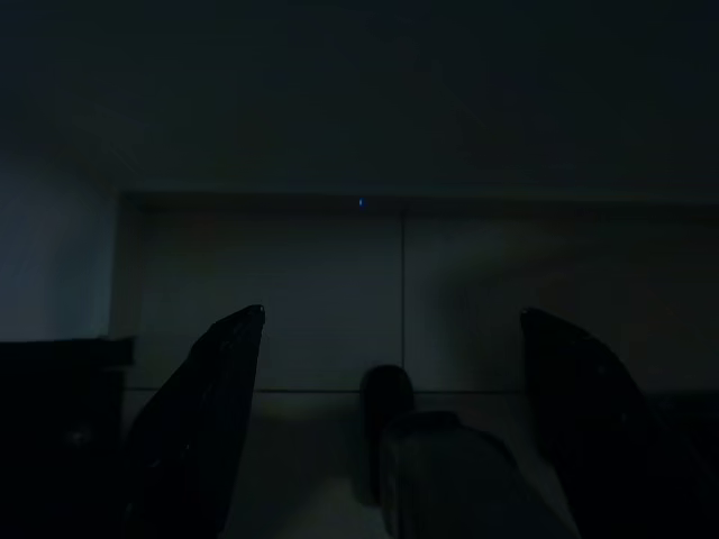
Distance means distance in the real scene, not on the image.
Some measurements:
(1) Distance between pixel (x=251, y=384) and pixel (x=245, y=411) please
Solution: 0.6 centimeters
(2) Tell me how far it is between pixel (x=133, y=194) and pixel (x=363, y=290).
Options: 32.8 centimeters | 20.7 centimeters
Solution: 32.8 centimeters
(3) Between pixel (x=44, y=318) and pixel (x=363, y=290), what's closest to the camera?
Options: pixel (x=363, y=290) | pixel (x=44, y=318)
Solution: pixel (x=44, y=318)
